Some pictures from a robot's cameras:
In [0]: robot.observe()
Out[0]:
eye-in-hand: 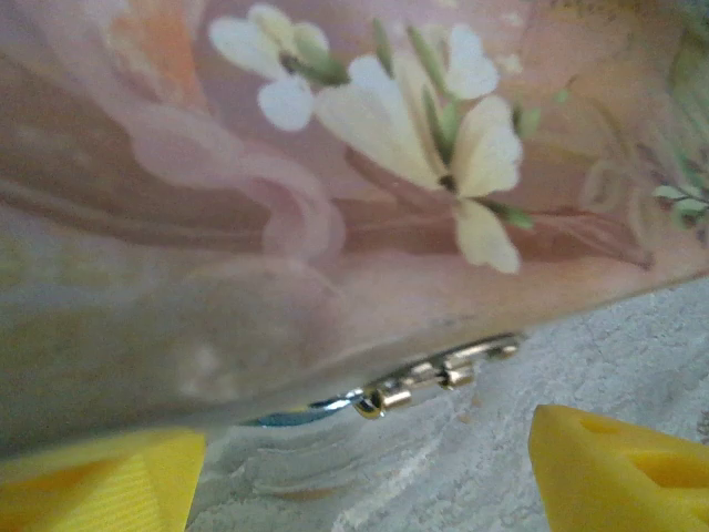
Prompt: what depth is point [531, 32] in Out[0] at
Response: 6.2 centimetres

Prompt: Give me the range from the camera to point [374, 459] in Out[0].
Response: 12.5 centimetres

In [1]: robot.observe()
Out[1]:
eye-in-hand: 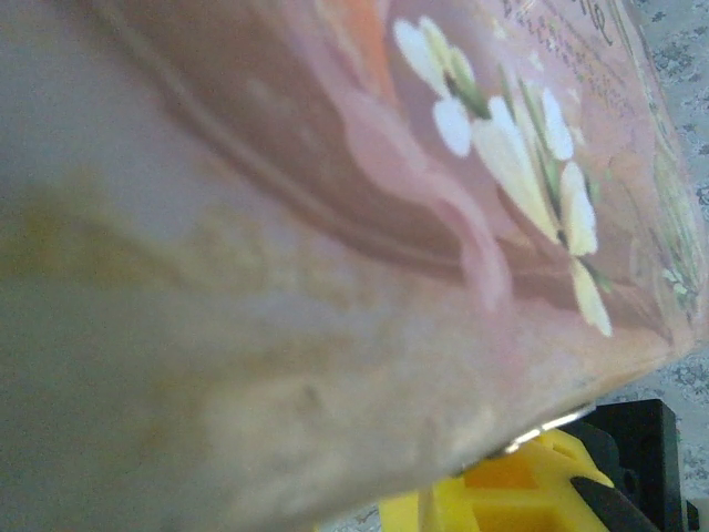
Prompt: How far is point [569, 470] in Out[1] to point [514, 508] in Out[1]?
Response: 1.2 centimetres

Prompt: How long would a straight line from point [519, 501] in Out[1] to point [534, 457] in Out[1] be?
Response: 1.2 centimetres

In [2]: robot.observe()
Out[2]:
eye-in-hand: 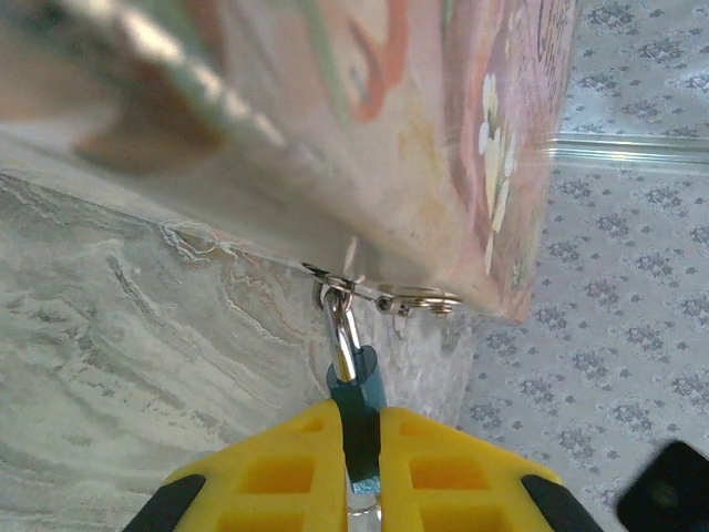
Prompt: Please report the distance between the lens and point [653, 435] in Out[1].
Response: 14.1 centimetres

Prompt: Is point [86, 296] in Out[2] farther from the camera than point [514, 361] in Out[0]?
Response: No

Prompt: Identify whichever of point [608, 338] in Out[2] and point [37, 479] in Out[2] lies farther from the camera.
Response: Point [608, 338] in Out[2]

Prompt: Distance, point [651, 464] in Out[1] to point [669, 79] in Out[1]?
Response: 60.2 centimetres

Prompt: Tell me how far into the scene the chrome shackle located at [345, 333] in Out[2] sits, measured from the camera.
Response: 9.0 centimetres

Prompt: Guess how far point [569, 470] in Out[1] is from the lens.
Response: 6.3 centimetres

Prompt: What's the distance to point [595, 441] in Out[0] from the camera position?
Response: 7.1 centimetres

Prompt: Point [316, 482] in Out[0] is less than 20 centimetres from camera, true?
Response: Yes

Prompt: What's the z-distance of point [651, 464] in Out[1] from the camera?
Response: 13.6 centimetres

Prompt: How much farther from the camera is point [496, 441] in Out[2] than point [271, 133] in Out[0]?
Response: 62.2 centimetres

